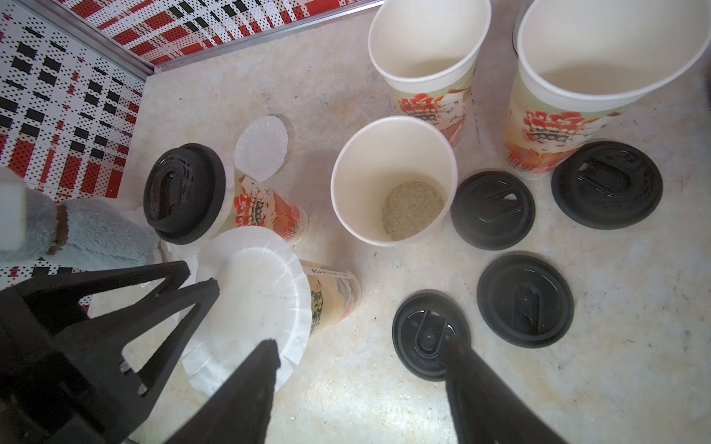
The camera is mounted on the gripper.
The camera depth at the spot at (400, 323) is 11.8 inches.
The range from the camera to the spot at (387, 36) is 8.3 inches.
The distance from the camera to the spot at (95, 94) exceeds that to the spot at (389, 56) by 14.6 inches.
Going straight from the spot at (400, 323) to the spot at (389, 56) covers 10.4 inches.
Seen from the camera, the spot at (327, 114) lies at a depth of 16.5 inches.
The distance from the camera to the spot at (449, 305) is 11.6 inches.
A straight line from the spot at (387, 36) to the spot at (327, 114) would be 8.7 inches long.
